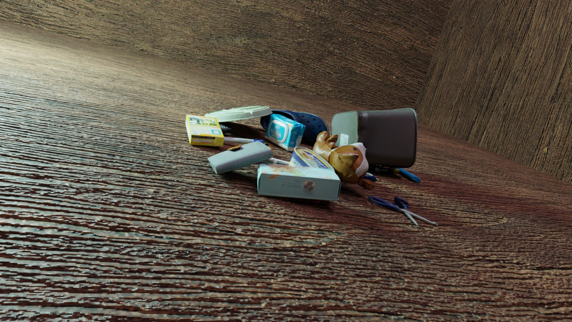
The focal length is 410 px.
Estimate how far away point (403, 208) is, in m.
0.995
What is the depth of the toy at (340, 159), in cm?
106.8
